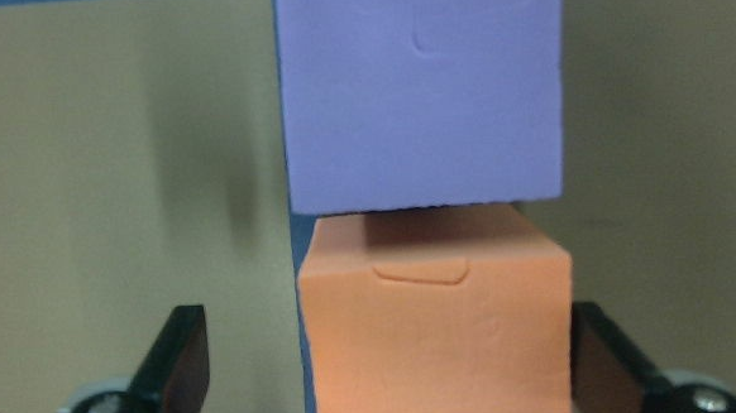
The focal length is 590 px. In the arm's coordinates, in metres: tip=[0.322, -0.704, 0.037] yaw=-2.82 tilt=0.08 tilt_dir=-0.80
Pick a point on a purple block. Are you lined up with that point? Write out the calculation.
Purple block: at (420, 18)
Going straight down, the gripper lands at: (384, 317)
Gap right in the picture ≈ 0.008 m
Gap up in the picture ≈ 0.075 m
Picture right, in the arm's axes = (cos(yaw), sin(yaw)) = (cos(-2.82), sin(-2.82)) = (-0.949, -0.316)
Picture up, in the arm's axes = (-sin(yaw), cos(yaw)) = (0.316, -0.949)
Move = gap right × picture right + gap up × picture up = 0.008 × (-0.949, -0.316) + 0.075 × (0.316, -0.949) = (0.016, -0.074) m
Goal = tip + move = (0.322, -0.704) + (0.016, -0.074) = (0.338, -0.778) m
Distance to move = √(0.016² + (-0.074)²) = 0.076 m
Lined up (within 0.02 m)? 0.076 ≥ 0.02, so no
